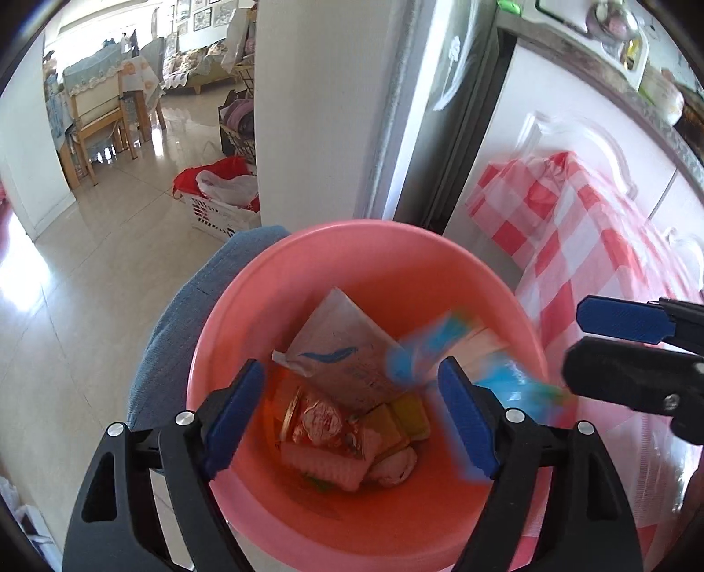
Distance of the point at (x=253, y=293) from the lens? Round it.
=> 15 cm
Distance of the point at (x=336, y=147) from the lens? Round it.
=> 26 cm
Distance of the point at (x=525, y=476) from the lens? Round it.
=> 4 cm
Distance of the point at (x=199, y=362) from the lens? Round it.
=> 11 cm
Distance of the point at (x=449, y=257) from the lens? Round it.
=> 20 cm
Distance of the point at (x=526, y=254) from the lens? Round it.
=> 45 cm
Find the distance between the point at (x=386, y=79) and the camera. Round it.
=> 17 cm
